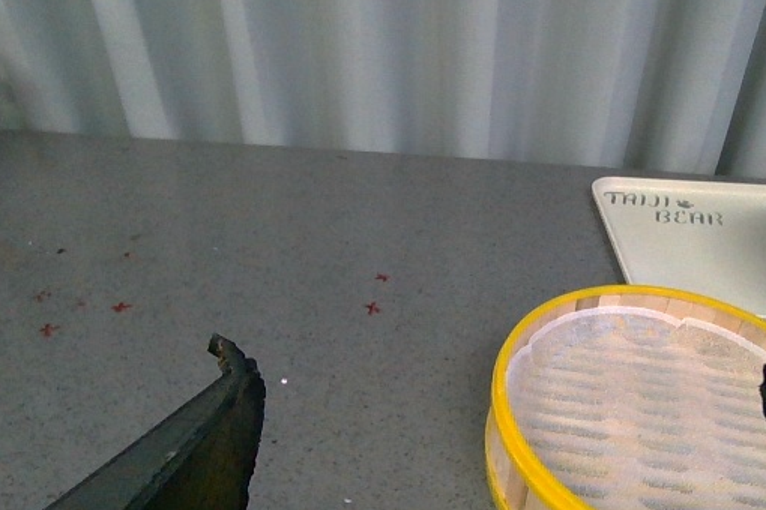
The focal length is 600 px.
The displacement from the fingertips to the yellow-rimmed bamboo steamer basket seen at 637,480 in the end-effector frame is 9.6 cm right, 21.1 cm down and 15.2 cm forward.
